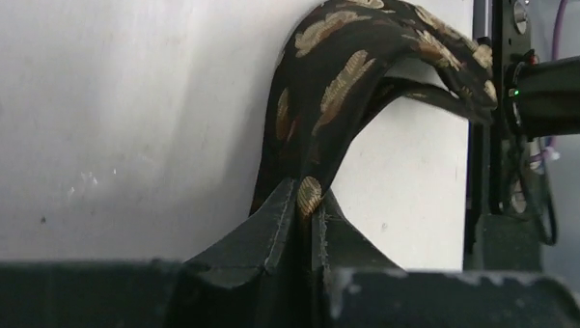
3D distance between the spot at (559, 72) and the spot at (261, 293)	330 millimeters
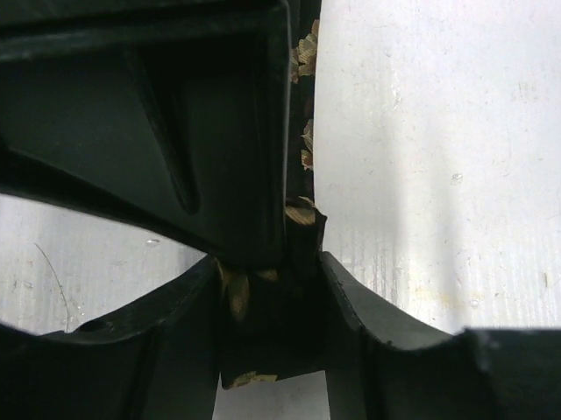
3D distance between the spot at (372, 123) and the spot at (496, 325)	100 millimeters
